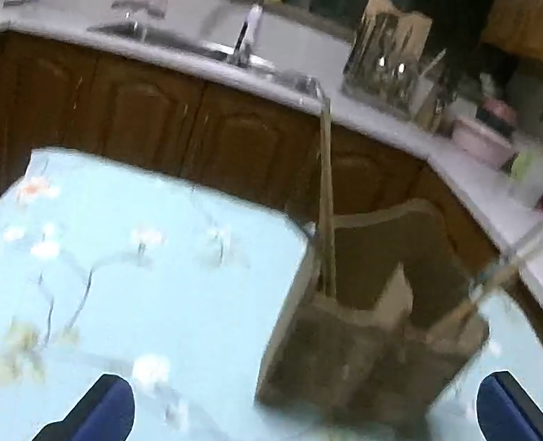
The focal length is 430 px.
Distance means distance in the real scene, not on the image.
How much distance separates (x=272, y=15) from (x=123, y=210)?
1394 millimetres

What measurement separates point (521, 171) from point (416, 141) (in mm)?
368

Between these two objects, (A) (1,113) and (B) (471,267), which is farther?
(A) (1,113)

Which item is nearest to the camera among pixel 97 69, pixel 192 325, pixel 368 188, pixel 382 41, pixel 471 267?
pixel 192 325

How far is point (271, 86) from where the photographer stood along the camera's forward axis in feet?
4.091

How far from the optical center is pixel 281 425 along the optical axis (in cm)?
31.9

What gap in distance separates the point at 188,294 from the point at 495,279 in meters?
0.284

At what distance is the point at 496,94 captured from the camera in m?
1.778

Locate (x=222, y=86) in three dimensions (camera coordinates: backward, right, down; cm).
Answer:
(-122.9, -14.7, -39.6)

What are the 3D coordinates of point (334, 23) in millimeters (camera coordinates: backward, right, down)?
(-1726, 259, -860)

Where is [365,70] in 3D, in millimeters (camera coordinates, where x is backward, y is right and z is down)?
(-1547, 347, -575)

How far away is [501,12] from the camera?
1.527 meters

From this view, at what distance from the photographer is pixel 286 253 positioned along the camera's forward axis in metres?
0.554

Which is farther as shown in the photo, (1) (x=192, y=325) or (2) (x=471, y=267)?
(2) (x=471, y=267)

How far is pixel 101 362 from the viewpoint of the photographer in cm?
31.1

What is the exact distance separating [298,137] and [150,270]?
94.3 cm

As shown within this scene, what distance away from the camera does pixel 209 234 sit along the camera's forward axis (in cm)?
52.6

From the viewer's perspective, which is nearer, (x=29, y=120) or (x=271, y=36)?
(x=29, y=120)

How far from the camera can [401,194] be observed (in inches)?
54.38

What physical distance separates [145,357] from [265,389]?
0.335 ft

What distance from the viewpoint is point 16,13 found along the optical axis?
1.213 meters

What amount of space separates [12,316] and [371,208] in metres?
1.232

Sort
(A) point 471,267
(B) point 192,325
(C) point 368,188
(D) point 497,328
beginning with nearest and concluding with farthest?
(B) point 192,325 < (D) point 497,328 < (A) point 471,267 < (C) point 368,188
